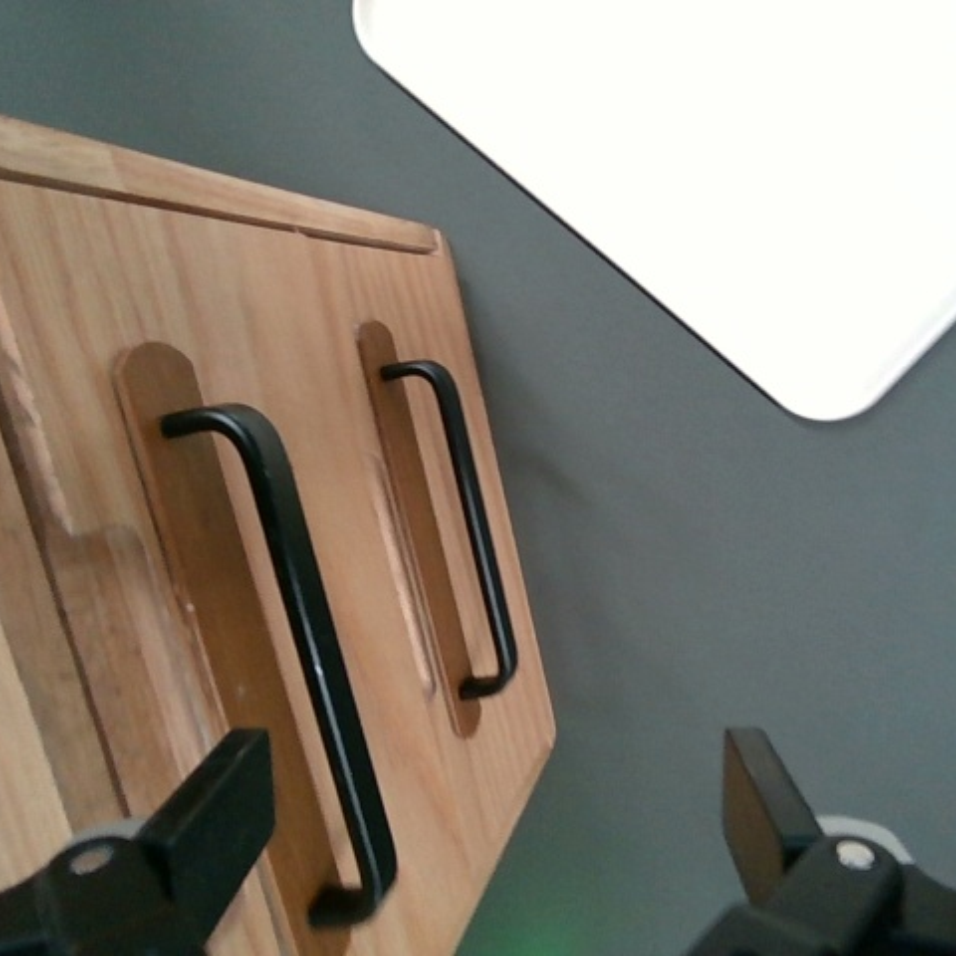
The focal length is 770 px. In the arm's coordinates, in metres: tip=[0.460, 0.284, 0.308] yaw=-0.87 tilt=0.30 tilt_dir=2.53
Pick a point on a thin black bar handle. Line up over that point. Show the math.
Thin black bar handle: at (339, 905)
Spot straight below the gripper: (681, 458)
Error right in the image ≈ -0.073 m
Error up in the image ≈ -0.097 m
Image right, in the arm's axes = (cos(yaw), sin(yaw)) = (cos(-0.87), sin(-0.87)) = (0.645, -0.764)
Image up, in the arm's axes = (-sin(yaw), cos(yaw)) = (0.764, 0.645)
Move = error right * image right + error up * image up = -0.073 * (0.645, -0.764) + (-0.097) * (0.764, 0.645) = (-0.121, -0.007) m
Target = tip + move = (0.460, 0.284) + (-0.121, -0.007) = (0.339, 0.277) m
Length of the move = sqrt((-0.121)^2 + (-0.007)^2) = 0.121 m
Lined up before moving (within 0.02 m)? 0.121 >= 0.02, so no
